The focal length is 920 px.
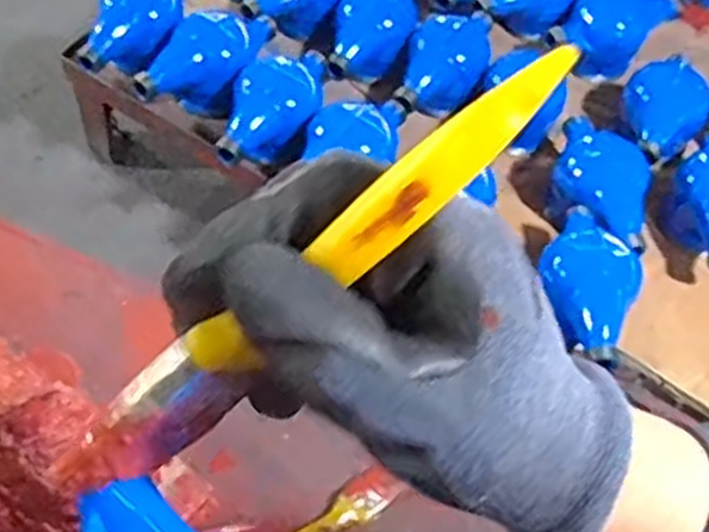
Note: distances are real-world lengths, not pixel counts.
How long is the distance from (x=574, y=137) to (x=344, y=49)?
10.66 inches

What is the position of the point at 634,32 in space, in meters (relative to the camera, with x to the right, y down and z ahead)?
(0.321, -0.268, 1.069)

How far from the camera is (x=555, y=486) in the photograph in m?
0.257

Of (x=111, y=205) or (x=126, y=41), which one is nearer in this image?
(x=126, y=41)

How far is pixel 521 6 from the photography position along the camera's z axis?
108.5 cm

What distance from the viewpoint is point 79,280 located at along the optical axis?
2.036 feet

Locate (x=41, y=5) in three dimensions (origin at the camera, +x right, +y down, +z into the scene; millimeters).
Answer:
(-424, -353, 1233)

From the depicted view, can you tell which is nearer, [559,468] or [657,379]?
[559,468]

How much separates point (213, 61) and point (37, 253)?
36.9cm

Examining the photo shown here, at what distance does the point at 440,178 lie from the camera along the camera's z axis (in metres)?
0.215

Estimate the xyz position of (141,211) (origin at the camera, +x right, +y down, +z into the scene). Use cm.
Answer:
(-24.8, -6.3, 106.4)

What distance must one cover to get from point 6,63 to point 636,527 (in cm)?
109.9

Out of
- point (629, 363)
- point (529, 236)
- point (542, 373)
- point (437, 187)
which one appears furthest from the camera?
point (529, 236)

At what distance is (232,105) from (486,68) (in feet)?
0.921

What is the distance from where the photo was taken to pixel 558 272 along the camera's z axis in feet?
2.650

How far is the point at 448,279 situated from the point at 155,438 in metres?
0.090

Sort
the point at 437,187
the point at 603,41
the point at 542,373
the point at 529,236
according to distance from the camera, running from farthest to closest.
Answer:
1. the point at 603,41
2. the point at 529,236
3. the point at 542,373
4. the point at 437,187

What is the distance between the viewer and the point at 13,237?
634 mm

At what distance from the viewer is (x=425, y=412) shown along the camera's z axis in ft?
0.740

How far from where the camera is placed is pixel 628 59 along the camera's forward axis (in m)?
1.078

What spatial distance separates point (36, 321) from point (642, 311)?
0.559 metres

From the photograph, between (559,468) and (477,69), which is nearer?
(559,468)

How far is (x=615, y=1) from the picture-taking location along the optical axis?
1.068 m
